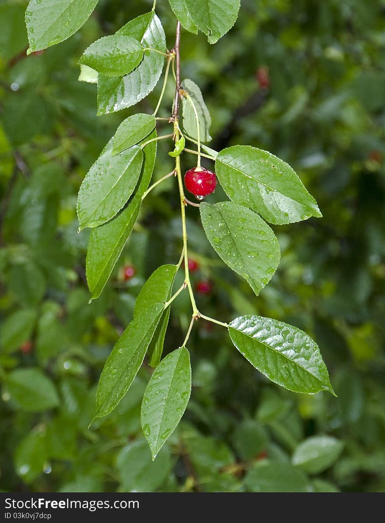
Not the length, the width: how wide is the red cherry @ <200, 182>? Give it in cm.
Approx. 1.6cm.

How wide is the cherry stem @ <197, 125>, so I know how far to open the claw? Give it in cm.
Approx. 0.1cm.

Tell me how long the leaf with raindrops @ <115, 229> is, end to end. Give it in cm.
Approx. 8.4cm.

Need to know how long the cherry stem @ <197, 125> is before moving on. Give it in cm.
Approx. 3.7cm.

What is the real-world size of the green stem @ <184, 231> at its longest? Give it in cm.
Approx. 9.2cm.

